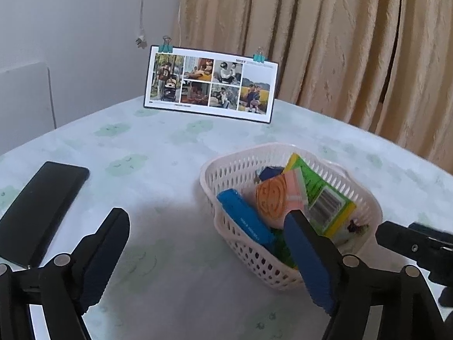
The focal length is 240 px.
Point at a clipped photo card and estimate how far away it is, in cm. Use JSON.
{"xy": [197, 81], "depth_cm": 51.1}
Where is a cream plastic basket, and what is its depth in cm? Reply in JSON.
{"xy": [233, 170], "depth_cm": 25.9}
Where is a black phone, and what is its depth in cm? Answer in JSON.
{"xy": [26, 228], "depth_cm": 19.0}
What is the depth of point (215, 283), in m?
0.192
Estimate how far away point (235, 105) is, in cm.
52.4
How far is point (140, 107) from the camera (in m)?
0.521
